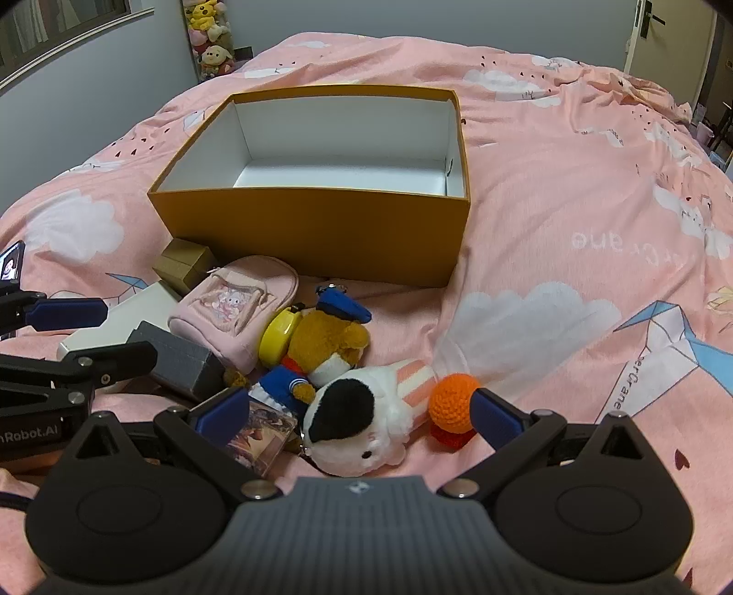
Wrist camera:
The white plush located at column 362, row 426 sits 210 mm from the camera.
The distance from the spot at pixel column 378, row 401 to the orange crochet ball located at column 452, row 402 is 51 mm.
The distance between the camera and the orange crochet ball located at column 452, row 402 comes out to 225 mm.
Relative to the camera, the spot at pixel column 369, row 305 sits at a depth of 333 mm.
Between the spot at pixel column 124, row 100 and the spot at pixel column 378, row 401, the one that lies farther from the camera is the spot at pixel column 124, row 100.
